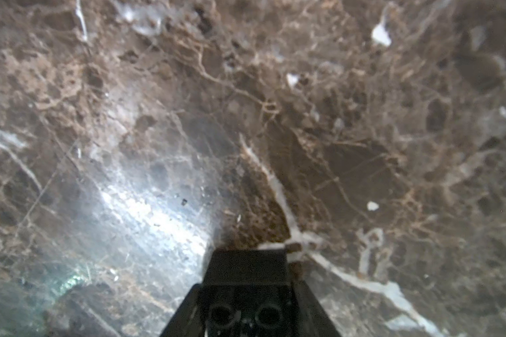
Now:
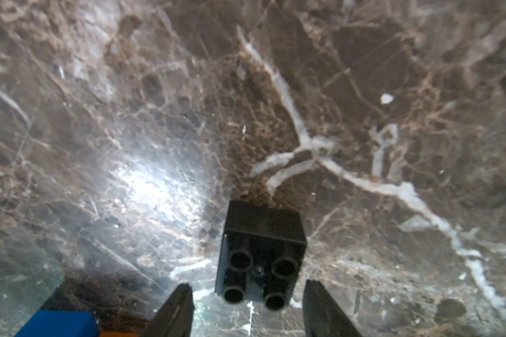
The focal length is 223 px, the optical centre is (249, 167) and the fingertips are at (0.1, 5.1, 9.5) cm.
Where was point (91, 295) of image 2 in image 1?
out of view
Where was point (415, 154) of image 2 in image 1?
[400, 257]
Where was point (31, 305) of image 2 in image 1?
out of view
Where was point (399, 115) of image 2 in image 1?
[384, 221]
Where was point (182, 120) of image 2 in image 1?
[182, 204]
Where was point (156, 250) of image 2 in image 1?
[142, 320]
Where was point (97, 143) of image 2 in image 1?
[100, 216]
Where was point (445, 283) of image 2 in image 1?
out of view
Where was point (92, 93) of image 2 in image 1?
[103, 172]
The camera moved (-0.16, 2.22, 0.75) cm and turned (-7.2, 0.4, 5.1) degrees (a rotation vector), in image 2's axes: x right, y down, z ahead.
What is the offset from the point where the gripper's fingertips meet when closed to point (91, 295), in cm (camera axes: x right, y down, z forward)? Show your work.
In image 1: out of view, so can't triangulate
Depth by eye ~ 12.2 cm
Right of the camera ~ -8.7 cm
Down from the camera ~ 6.6 cm
From the fingertips = (right, down, depth) - fingertips = (-8.7, 6.6, 12.2) - (0.1, 5.1, 9.5) = (-8.8, 1.5, 2.7) cm
Between the fingers? no
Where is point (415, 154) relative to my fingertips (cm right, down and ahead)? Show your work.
In image 1: (400, 257)
Lens distortion: small, but non-square pixels can throw off triangulation
Depth by eye ~ 8.8 cm
Right of the camera = (x - centre x) * depth / focal length = (415 - 249) * 8.8 / 223 = 6.6 cm
Down from the camera = (y - centre y) * depth / focal length = (154 - 167) * 8.8 / 223 = -0.5 cm
From the fingertips = (right, down, depth) - fingertips = (6.6, -0.5, 8.8) - (0.1, 5.1, 9.5) = (6.5, -5.6, -0.7) cm
Between the fingers? no
